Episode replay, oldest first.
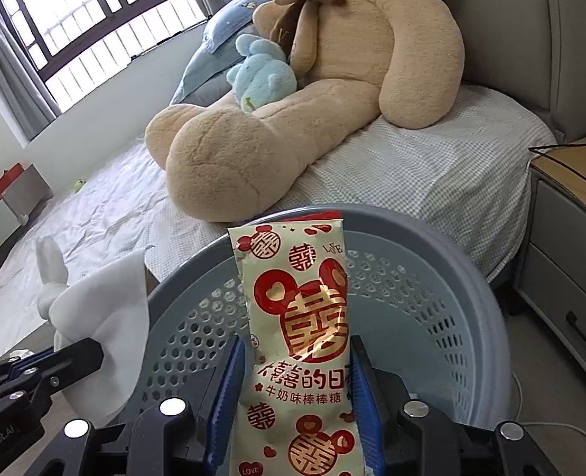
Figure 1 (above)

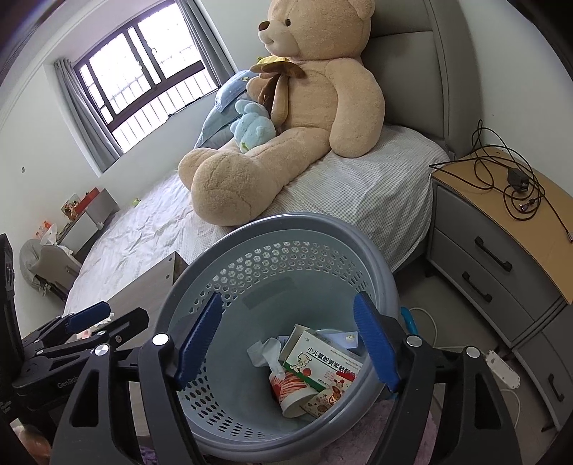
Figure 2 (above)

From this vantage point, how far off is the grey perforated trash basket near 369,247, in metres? 0.177
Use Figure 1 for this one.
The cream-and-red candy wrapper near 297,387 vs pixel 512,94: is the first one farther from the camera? no
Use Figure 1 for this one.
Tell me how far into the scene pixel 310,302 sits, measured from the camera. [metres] 0.110
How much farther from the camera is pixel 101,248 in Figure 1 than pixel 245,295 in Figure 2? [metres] 0.357
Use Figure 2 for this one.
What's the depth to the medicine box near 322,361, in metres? 0.305
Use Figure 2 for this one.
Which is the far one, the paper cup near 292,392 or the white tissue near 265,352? white tissue
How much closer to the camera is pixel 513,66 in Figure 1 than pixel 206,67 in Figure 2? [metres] 0.907
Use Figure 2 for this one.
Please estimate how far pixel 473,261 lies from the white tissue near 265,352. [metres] 0.583
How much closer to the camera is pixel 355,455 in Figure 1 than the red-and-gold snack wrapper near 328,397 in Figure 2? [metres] 0.181
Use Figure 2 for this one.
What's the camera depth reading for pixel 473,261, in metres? 0.450
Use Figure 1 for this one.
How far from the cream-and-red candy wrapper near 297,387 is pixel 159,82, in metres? 1.818
